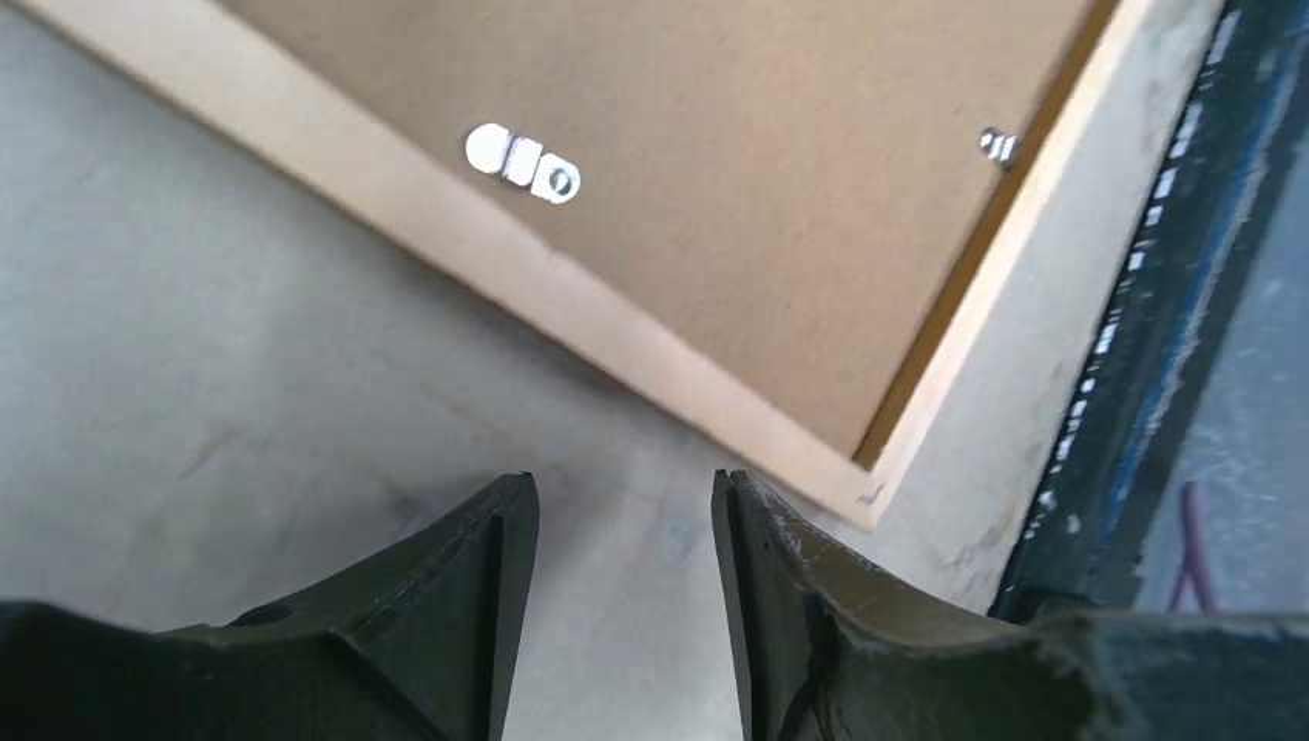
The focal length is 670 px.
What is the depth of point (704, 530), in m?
0.185
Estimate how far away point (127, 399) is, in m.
0.109
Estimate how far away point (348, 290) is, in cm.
12.3
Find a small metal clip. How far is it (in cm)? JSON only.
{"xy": [507, 155], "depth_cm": 12.3}
